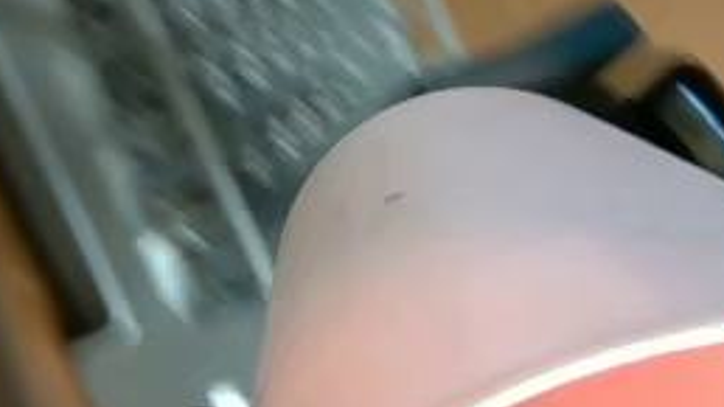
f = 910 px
Prompt: Does the camera see the spot at (237, 296) at a greater distance than the spot at (444, 388)?
Response: Yes.

Prompt: If you stretched a string from the spot at (411, 9) straight to the spot at (237, 296), how long would it be (cm)? Digits only.
Response: 48.8

Prompt: How far is the spot at (371, 99) from me, looking through this camera (cm)? Digits only.
Response: 71.0

Prompt: How far off is the spot at (444, 388) from the spot at (371, 99) (cm)? Digits only.
Response: 64.6

Prompt: camera to the spot at (150, 315) distance pls
I need it in cm. Digits only.
Response: 36.9

Prompt: Which is the closer of the two, the spot at (1, 284) or the spot at (411, 9)?
Response: spot at (1, 284)

Prompt: So how far away from us is the spot at (147, 161) in this picture (cm)? Digits only.
Response: 35.1

